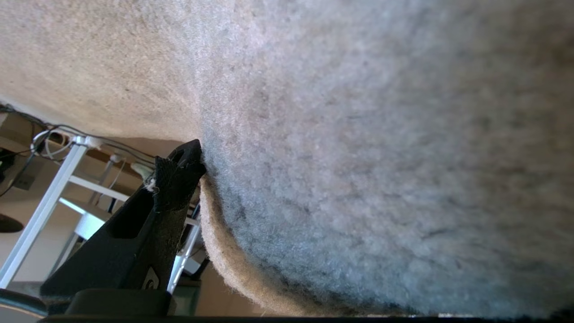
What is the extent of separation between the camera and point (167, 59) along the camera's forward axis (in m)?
0.192

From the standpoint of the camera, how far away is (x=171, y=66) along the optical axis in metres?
0.199

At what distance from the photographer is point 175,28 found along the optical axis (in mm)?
156

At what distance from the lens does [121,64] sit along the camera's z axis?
0.231m

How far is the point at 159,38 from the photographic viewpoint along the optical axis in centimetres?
17.2

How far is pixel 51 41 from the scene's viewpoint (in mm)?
236

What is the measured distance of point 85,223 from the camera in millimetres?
1283
